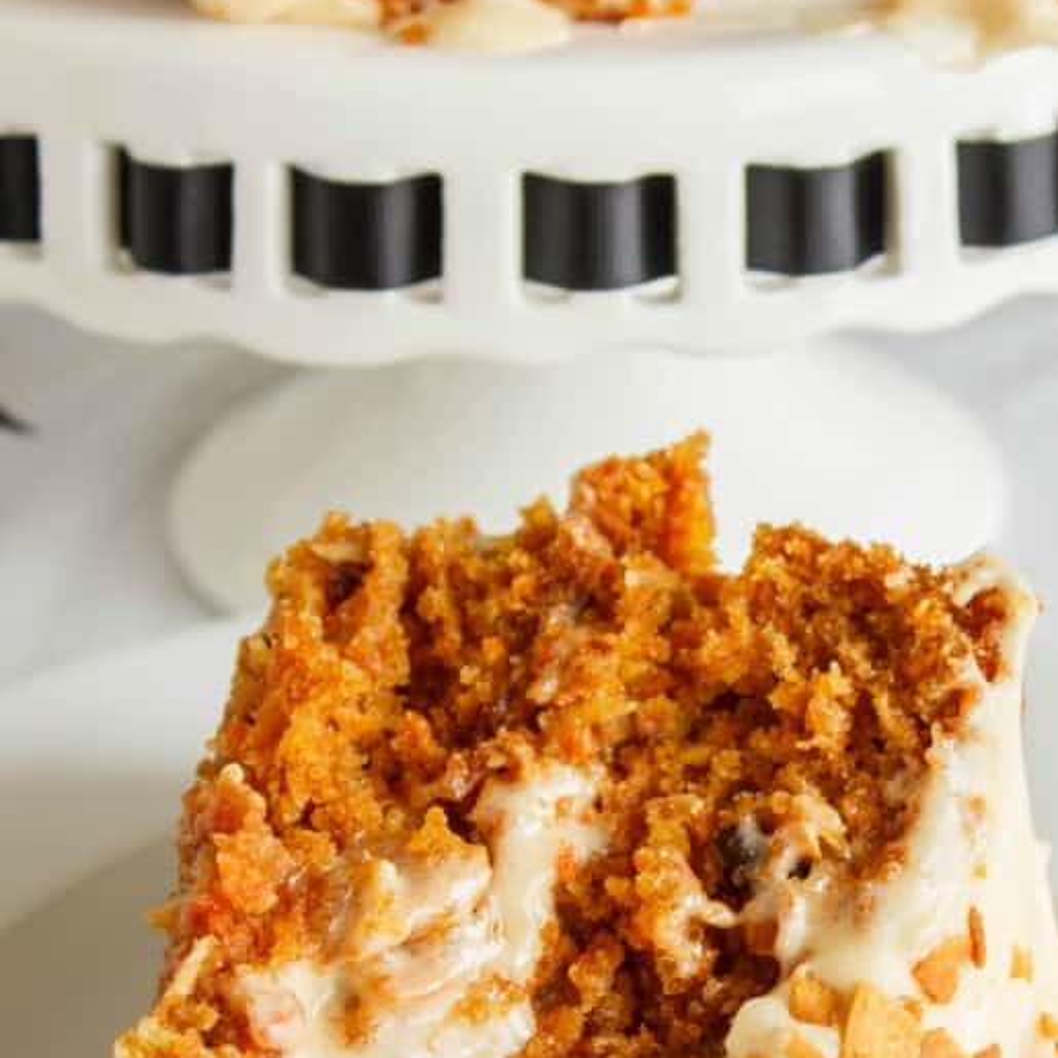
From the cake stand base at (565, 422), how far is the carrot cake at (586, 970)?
Around 22.0 cm
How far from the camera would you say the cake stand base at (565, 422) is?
Around 68.5 cm
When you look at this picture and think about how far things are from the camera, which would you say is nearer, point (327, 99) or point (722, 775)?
Point (722, 775)
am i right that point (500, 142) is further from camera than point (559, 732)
Yep
